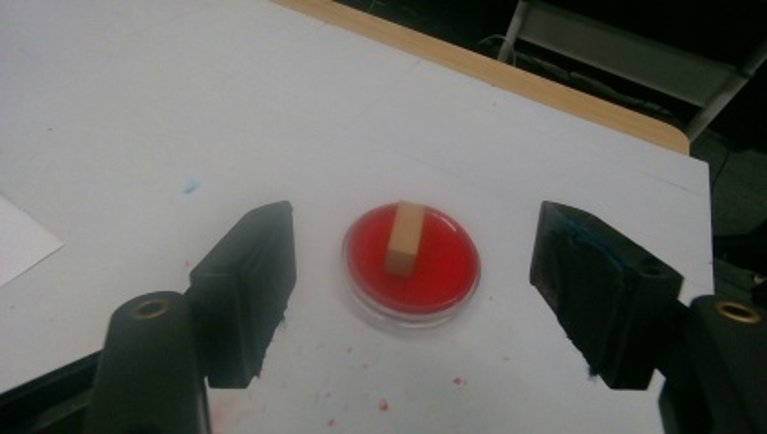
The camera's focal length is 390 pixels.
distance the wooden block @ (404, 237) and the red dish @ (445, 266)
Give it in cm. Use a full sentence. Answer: The wooden block @ (404, 237) and the red dish @ (445, 266) sit about 3.6 cm from each other.
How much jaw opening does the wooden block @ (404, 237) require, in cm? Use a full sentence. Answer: The span of the wooden block @ (404, 237) from edge to edge is 1.6 cm.
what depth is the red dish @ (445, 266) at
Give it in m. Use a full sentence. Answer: The red dish @ (445, 266) lies at roughly 0.222 m from the camera.
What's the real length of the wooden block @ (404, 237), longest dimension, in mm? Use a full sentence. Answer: The actual length of the wooden block @ (404, 237) is close to 39 mm.
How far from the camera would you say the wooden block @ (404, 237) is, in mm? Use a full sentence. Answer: The wooden block @ (404, 237) sits 202 mm from the camera.
